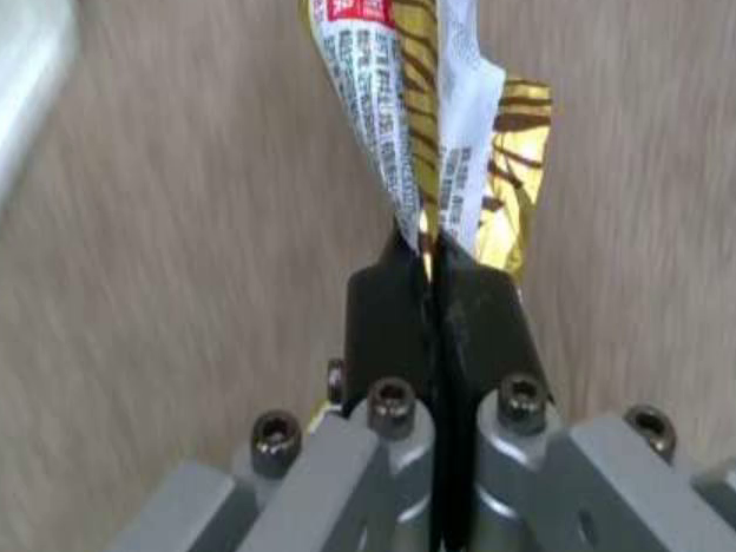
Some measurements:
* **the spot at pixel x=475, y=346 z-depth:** 4.1 inches
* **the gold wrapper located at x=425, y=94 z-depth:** 5.0 inches
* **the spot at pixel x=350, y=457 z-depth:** 3.1 inches
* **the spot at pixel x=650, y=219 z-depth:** 7.0 inches
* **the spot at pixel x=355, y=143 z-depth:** 7.0 inches
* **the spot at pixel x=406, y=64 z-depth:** 5.0 inches
